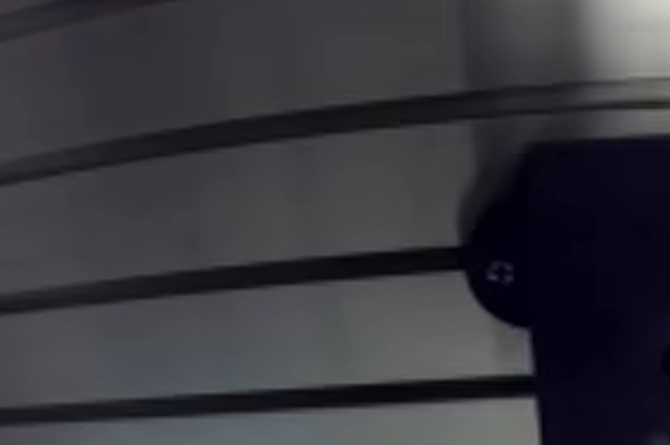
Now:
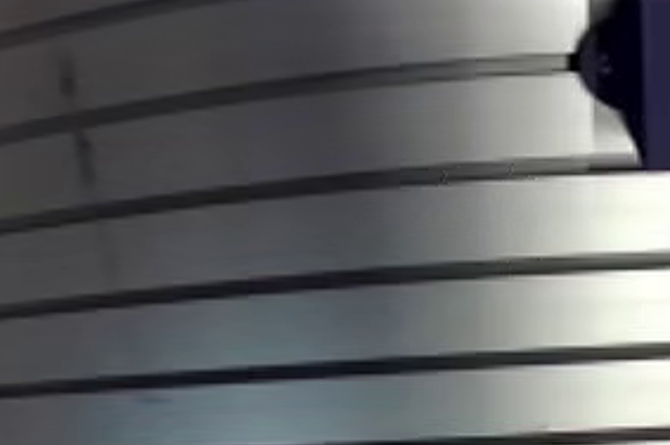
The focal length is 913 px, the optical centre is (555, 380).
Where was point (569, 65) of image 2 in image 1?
[454, 262]
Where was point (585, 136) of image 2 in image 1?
[484, 357]
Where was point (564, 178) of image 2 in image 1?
[459, 404]
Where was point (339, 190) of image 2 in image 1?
[184, 414]
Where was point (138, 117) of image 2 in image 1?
out of view
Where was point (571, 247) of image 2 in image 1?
out of view
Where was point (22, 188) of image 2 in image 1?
out of view
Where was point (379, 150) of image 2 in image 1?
[223, 371]
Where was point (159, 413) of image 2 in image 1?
out of view
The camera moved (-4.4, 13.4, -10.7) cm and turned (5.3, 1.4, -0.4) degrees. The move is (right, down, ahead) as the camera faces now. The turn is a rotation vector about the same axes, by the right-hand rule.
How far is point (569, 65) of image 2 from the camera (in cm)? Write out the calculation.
In image 1: (454, 262)
Lens distortion: too large to triangulate
Estimated depth ~ 40.6 cm
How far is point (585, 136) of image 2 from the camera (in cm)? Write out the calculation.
In image 1: (484, 357)
Lens distortion: too large to triangulate
Estimated depth ~ 41.7 cm
